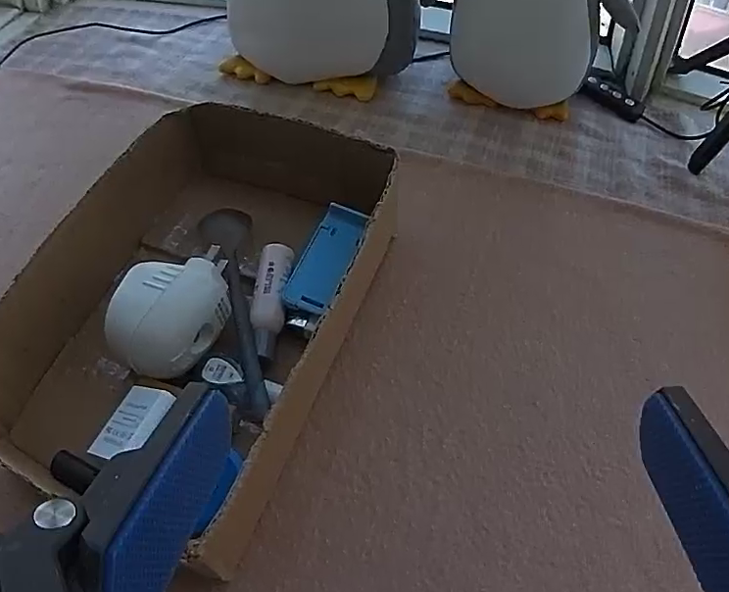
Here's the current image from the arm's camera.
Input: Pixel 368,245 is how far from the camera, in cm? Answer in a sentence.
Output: The z-distance from the camera to pixel 368,245 is 33.0 centimeters.
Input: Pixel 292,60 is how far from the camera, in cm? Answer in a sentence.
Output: The z-distance from the camera to pixel 292,60 is 49.2 centimeters.
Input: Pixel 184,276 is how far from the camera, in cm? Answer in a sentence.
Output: The z-distance from the camera to pixel 184,276 is 31.1 centimeters.
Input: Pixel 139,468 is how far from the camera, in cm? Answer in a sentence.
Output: The z-distance from the camera to pixel 139,468 is 9.1 centimeters.
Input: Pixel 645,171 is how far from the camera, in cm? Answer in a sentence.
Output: The z-distance from the camera to pixel 645,171 is 44.2 centimeters.
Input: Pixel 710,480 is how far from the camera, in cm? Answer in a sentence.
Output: The z-distance from the camera to pixel 710,480 is 8.0 centimeters.
